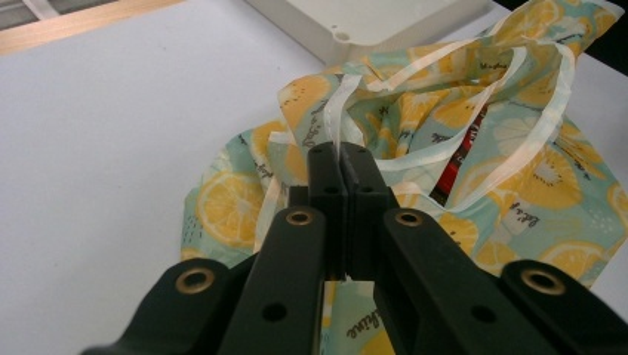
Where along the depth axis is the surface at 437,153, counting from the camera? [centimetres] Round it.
13 centimetres
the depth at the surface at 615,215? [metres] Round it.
0.18 metres
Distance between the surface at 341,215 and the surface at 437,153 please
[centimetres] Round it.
7 centimetres
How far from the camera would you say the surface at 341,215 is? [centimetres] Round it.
8 centimetres
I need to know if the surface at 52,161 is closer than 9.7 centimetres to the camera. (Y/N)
N
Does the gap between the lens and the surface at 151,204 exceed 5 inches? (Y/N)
Y
